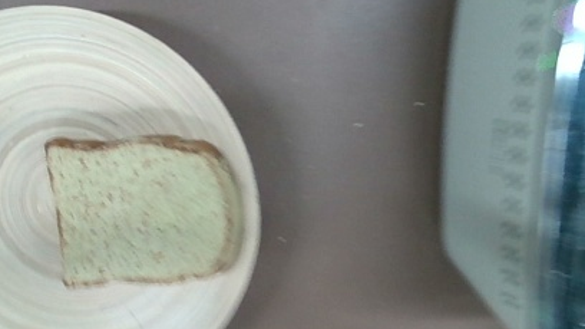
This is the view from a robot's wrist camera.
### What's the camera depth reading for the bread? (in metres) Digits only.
0.42

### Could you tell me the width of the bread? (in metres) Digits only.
0.15

